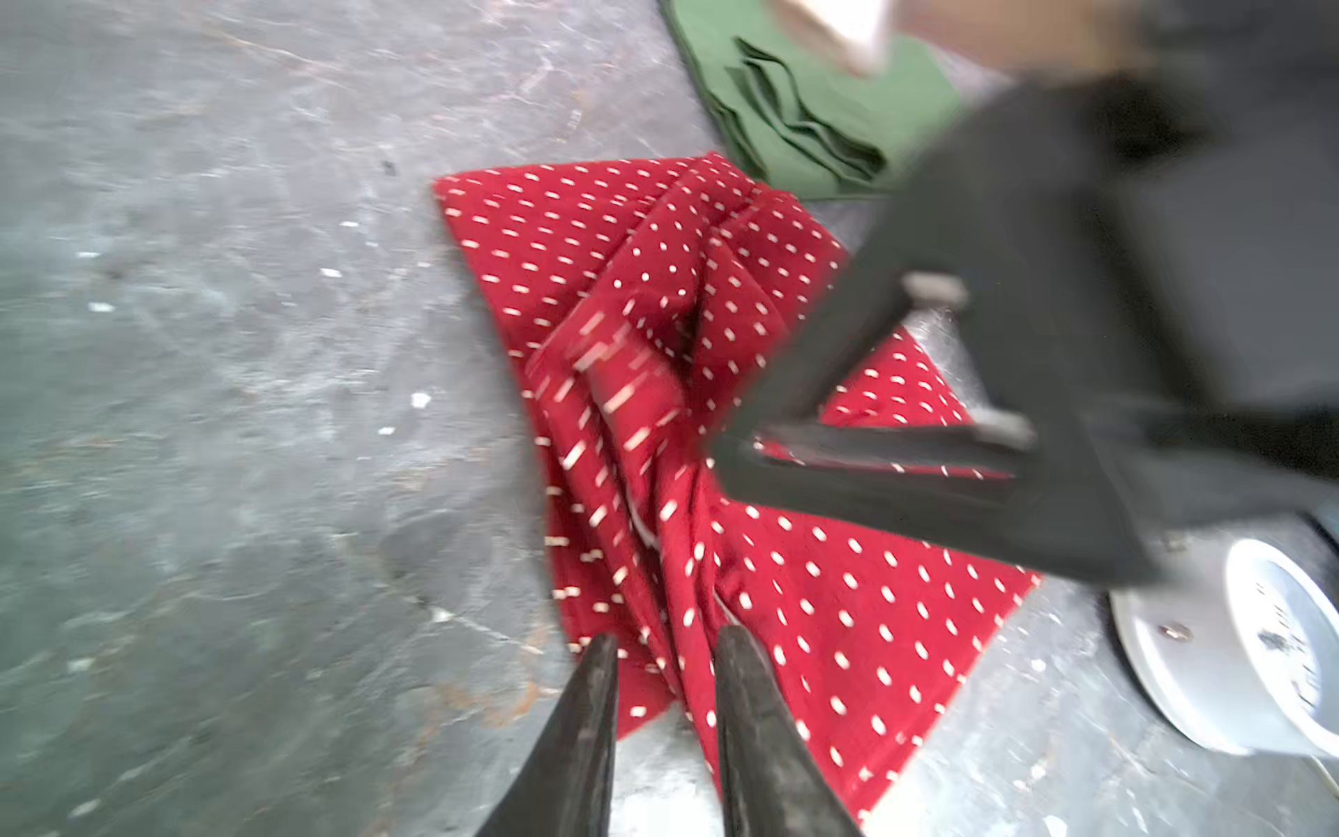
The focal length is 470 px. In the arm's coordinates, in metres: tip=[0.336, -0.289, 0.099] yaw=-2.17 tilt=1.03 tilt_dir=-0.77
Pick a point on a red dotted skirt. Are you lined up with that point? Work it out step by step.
Red dotted skirt: pixel (835, 594)
Going straight down, the gripper lands at: (606, 679)
Gap right in the picture ≈ 0.083 m
Gap up in the picture ≈ 0.026 m
Picture right, in the arm's axes = (cos(yaw), sin(yaw)) = (cos(-2.17), sin(-2.17)) = (-0.564, -0.826)
Picture up, in the arm's axes = (-sin(yaw), cos(yaw)) = (0.826, -0.564)
Move = gap right × picture right + gap up × picture up = 0.083 × (-0.564, -0.826) + 0.026 × (0.826, -0.564) = (-0.025, -0.083) m
New position = tip + move = (0.336, -0.289) + (-0.025, -0.083) = (0.311, -0.372) m
Distance to move = √((-0.025)² + (-0.083)²) = 0.087 m
Lined up (within 0.02 m)? 0.087 ≥ 0.02, so no
